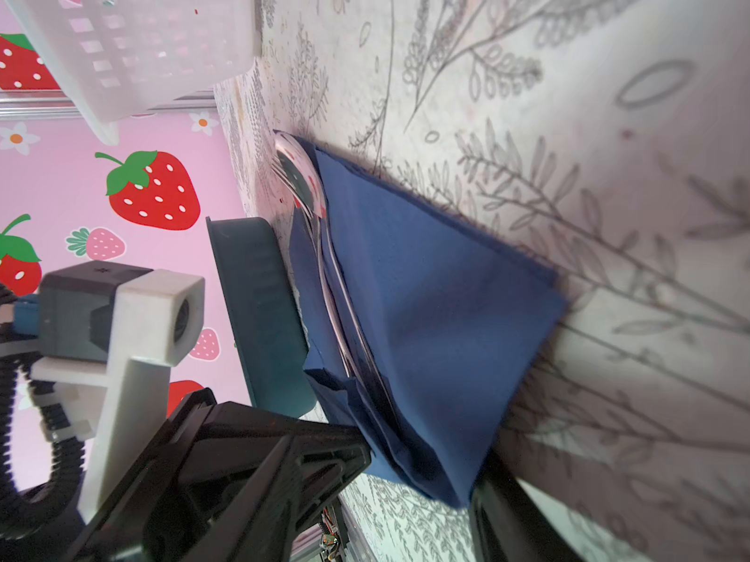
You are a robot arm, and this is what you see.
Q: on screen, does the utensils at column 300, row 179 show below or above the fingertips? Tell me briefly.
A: In the shot, the utensils at column 300, row 179 is above the fingertips.
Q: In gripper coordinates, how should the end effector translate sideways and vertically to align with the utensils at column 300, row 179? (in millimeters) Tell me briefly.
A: It's 42 mm left and 54 mm up.
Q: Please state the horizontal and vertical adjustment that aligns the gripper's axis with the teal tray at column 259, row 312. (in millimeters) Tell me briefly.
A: The gripper should go 124 mm left and 91 mm down.
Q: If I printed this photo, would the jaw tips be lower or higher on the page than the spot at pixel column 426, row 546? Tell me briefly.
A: The jaw tips are higher in the photo.
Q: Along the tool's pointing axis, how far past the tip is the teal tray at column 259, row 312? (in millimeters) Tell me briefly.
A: Still 213 mm.
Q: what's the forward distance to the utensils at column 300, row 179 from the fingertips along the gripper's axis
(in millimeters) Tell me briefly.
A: That'd be 110 mm.
